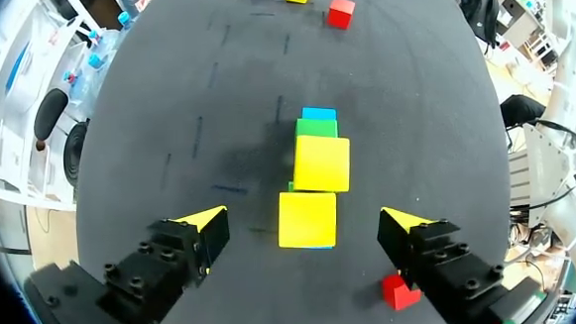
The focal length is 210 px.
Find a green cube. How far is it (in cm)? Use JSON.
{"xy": [307, 127], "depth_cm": 15.0}
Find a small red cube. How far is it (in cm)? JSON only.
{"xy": [340, 10], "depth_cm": 23.1}
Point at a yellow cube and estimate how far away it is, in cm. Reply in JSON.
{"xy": [307, 214], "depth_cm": 10.5}
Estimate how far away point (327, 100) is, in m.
0.22
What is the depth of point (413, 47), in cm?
26.3
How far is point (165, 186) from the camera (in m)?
0.18
